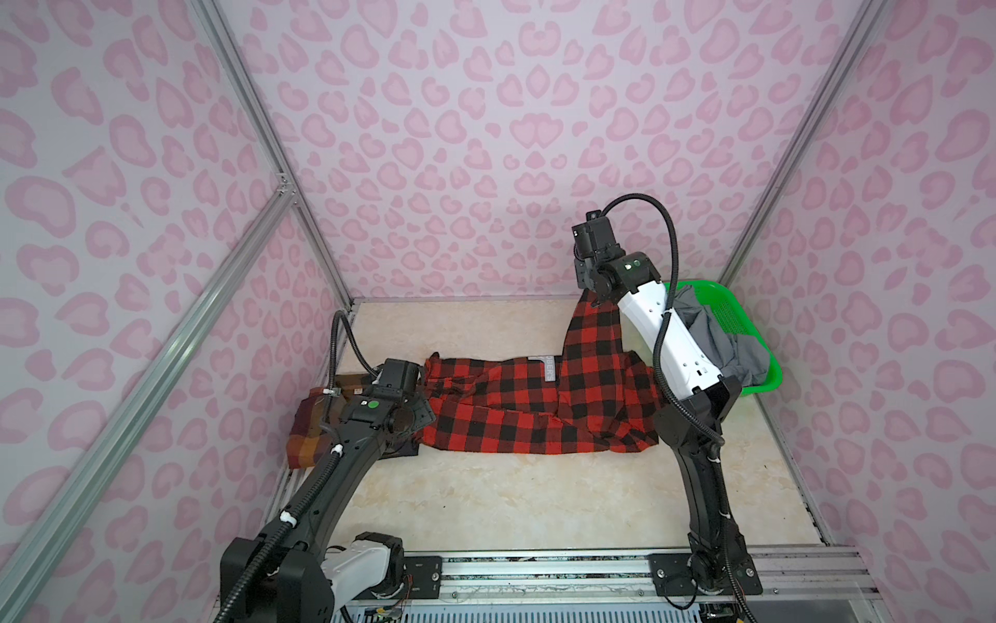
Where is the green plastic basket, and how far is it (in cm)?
(711, 295), 113.4 cm
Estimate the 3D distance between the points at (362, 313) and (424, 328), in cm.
21.2
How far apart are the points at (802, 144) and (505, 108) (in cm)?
66.9
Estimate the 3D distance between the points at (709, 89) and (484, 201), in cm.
55.3
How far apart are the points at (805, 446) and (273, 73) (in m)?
1.42
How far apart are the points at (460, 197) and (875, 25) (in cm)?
87.4
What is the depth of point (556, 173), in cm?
96.1
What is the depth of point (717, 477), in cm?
62.2
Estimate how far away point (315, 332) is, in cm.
109.7
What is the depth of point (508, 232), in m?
1.09
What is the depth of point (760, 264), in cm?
107.1
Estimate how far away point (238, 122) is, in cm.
79.4
